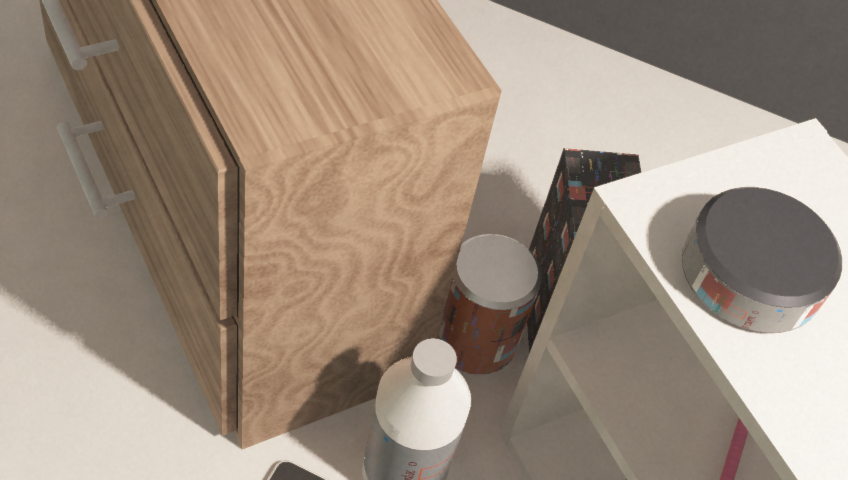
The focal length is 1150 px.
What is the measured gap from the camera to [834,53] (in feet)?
3.762

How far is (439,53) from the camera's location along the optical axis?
0.721 meters

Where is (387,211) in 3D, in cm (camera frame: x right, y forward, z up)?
(-2.4, 74.6, 1.8)

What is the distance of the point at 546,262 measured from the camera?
963 millimetres

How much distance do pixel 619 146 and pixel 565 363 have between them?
1.376ft

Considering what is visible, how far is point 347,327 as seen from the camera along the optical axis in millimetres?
842

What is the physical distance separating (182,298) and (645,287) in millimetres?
350

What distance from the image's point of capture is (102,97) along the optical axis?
3.075 feet

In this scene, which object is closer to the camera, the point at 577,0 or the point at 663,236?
the point at 663,236

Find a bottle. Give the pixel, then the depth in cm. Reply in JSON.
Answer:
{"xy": [417, 416], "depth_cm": 79.9}

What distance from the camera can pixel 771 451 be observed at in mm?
613

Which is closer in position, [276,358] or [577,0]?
[276,358]

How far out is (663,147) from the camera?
117.9 cm

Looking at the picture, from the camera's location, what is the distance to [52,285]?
98.4 cm

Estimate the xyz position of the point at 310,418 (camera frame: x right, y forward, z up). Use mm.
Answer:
(-92, 931, -144)

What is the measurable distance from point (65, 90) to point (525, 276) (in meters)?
0.505

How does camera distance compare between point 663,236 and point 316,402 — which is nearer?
point 663,236

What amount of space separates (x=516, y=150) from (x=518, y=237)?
110 millimetres
